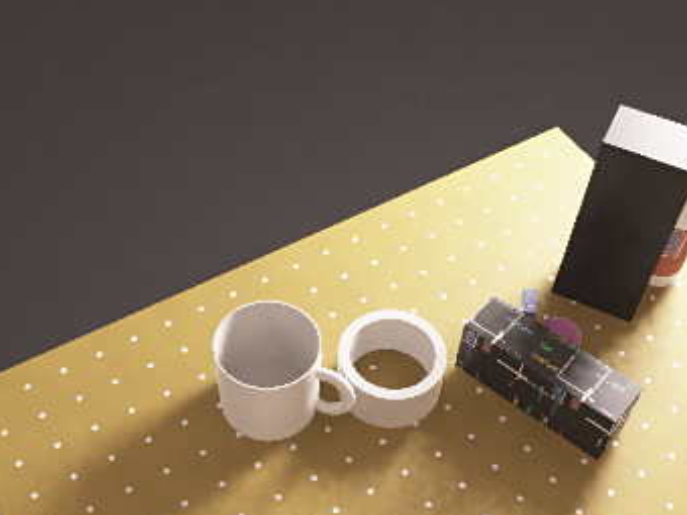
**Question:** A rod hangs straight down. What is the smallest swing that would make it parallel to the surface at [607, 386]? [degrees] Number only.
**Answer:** 90

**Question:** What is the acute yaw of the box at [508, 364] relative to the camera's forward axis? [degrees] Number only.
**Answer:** 53

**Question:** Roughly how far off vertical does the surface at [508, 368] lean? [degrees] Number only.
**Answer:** 1

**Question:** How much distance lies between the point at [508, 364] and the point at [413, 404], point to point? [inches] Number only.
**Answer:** 3.5

